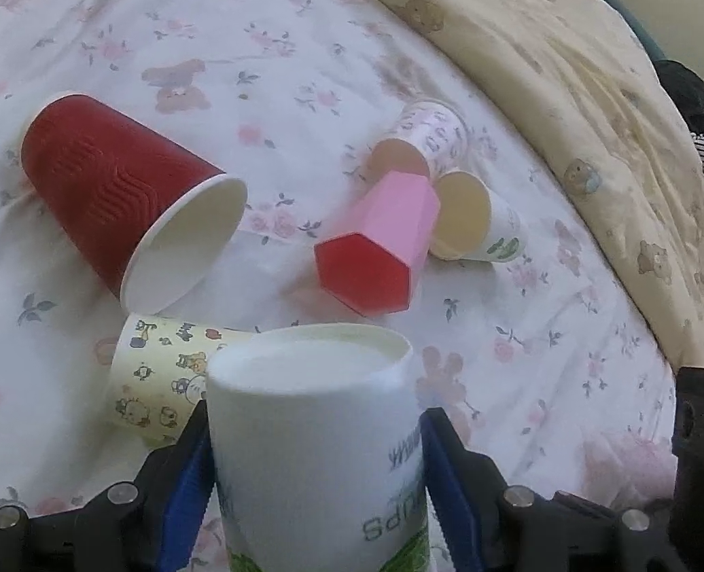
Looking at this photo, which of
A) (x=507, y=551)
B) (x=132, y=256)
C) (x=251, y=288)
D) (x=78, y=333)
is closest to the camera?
(x=507, y=551)

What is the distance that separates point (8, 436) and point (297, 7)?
0.475 meters

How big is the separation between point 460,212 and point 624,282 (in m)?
0.322

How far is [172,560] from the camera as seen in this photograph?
0.205 feet

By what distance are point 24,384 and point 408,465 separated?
0.607 ft

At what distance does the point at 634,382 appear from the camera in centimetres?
39.6

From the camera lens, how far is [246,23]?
345 millimetres

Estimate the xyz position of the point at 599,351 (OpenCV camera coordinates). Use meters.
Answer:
(0.268, 0.066, 0.390)

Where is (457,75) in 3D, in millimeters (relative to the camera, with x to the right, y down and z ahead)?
(136, -265, 467)

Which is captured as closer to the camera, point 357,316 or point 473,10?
point 357,316

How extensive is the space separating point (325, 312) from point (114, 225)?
5.87 inches

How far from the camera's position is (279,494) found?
7.9 cm

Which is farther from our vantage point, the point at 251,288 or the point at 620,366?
the point at 620,366

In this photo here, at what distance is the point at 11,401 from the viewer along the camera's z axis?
0.147 metres

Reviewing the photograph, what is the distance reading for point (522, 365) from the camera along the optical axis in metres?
0.335

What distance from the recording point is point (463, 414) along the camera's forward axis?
0.284 m

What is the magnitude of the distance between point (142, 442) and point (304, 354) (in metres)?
0.140

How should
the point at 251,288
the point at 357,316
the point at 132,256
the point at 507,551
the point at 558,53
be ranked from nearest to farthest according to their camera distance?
the point at 507,551 < the point at 132,256 < the point at 251,288 < the point at 357,316 < the point at 558,53

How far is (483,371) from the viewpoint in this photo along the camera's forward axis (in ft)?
1.029

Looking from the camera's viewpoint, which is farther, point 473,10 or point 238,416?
point 473,10

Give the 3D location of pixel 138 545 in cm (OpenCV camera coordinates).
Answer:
(-3.9, 4.8, 5.9)

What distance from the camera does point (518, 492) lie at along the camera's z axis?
0.247 ft

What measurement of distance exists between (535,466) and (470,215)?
20.8 centimetres
